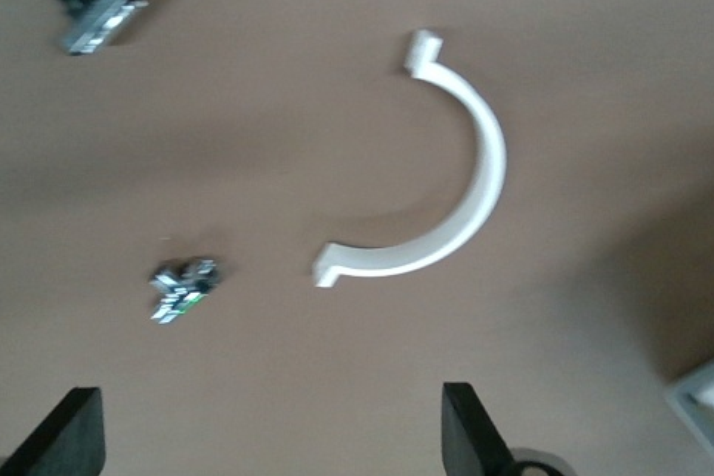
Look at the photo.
Query: The gripper tips — how far from the white curved strip?
Result: 9.9 in from the fingertips.
